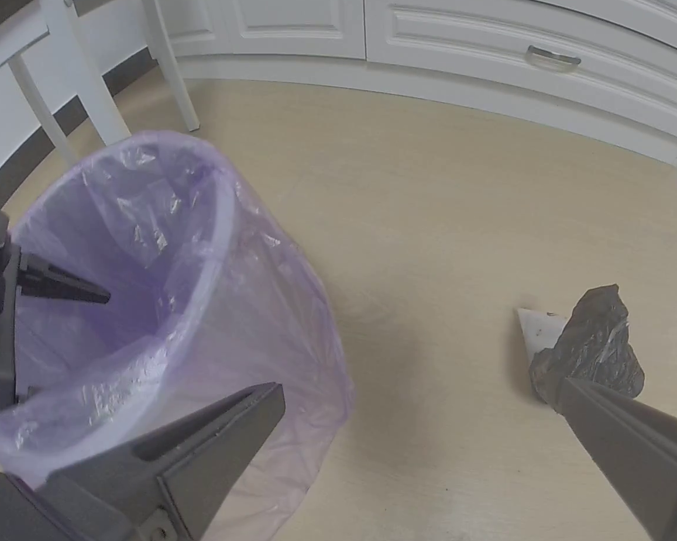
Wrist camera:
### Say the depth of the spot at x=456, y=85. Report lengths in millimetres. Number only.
557

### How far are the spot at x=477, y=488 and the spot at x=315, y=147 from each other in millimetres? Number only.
589

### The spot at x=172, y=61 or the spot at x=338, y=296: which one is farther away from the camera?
spot at x=172, y=61

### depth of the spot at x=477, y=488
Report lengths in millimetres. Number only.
252

